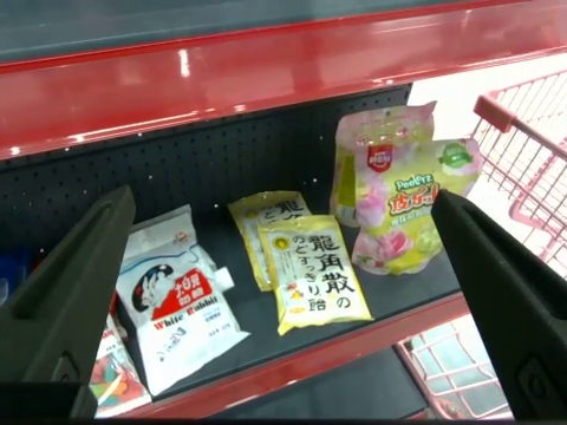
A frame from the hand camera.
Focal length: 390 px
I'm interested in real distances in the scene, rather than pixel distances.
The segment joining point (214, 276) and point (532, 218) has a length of 17.6 inches.
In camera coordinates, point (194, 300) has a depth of 20.1 inches.
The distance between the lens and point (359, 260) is 23.8 inches.
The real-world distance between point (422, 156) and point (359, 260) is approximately 7.1 inches.
